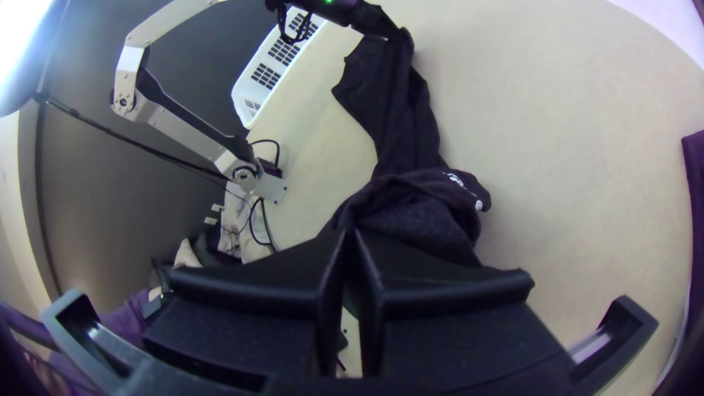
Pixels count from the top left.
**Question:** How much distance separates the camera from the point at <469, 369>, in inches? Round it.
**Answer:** 1 inch

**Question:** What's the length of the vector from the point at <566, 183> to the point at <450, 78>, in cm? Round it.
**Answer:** 23 centimetres

